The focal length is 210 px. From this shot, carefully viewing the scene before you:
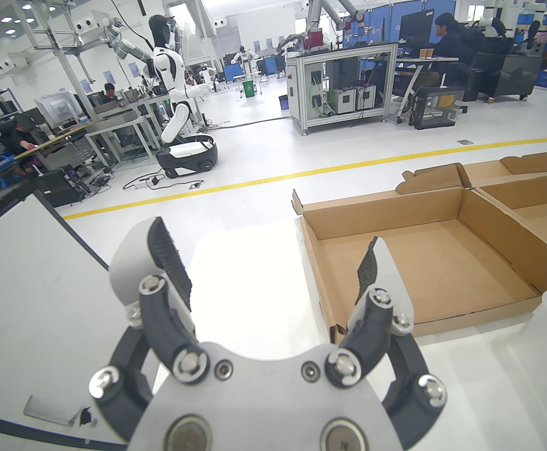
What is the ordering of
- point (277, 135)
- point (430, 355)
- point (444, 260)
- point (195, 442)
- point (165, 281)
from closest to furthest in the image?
point (195, 442), point (165, 281), point (430, 355), point (444, 260), point (277, 135)

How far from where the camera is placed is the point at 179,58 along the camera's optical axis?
1960 mm

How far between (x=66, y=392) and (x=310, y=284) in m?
0.535

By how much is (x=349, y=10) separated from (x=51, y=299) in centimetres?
372.1

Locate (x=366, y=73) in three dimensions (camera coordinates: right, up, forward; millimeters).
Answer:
(1592, 2485, 3131)

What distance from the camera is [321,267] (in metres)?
0.299

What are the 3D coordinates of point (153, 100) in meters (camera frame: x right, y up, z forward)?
(-1.551, 1.764, 2.711)

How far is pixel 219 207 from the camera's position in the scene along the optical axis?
72.78 inches

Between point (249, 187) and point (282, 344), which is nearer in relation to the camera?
point (282, 344)

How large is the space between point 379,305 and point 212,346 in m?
0.061

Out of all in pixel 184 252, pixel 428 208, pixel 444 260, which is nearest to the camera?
pixel 444 260

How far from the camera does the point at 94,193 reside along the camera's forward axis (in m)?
2.616

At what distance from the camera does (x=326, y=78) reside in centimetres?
281.0

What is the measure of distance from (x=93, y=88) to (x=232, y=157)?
3.984 metres

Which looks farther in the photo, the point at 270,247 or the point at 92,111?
the point at 92,111

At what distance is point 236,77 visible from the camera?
5.906 m

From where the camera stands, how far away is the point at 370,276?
97 millimetres

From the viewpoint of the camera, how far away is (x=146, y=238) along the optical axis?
8.7cm

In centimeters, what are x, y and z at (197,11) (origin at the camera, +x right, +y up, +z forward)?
(-166.3, 523.1, 454.4)

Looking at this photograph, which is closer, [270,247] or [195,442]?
[195,442]

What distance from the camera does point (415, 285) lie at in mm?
301

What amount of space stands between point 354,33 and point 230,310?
150.25 inches

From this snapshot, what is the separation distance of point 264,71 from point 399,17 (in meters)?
4.175
